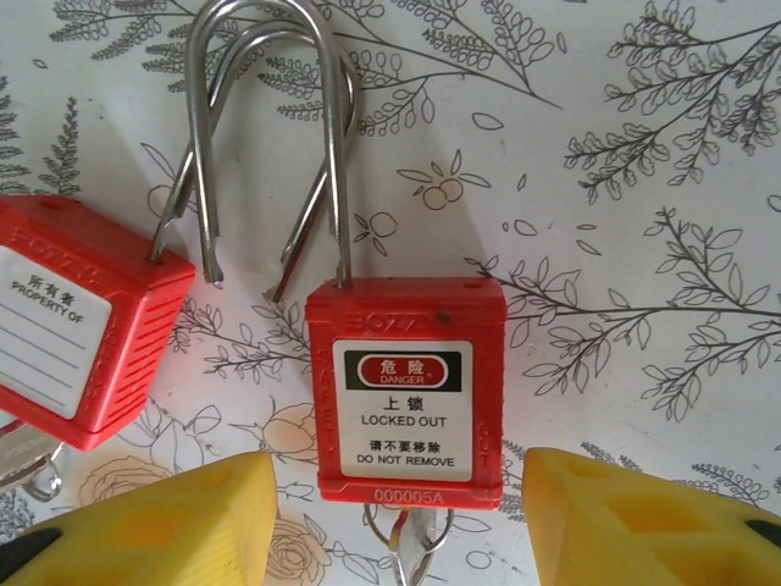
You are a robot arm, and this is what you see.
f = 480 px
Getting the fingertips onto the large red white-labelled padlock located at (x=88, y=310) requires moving sixty-four millimetres to the left, twenty-seven millimetres up and eighteen millimetres forward.
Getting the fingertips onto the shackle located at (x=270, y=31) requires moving twenty-seven millimetres to the left, seventy-nine millimetres up and forty-three millimetres forward.
